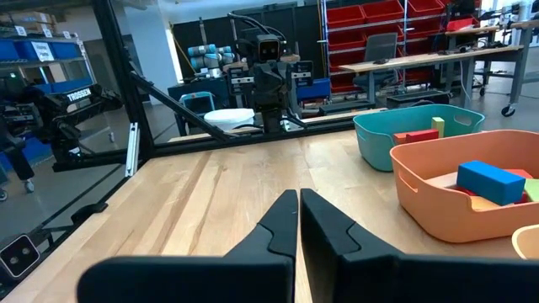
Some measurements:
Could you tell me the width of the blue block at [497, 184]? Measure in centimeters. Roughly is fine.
4 cm
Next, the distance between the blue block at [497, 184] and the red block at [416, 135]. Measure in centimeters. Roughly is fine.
22 cm
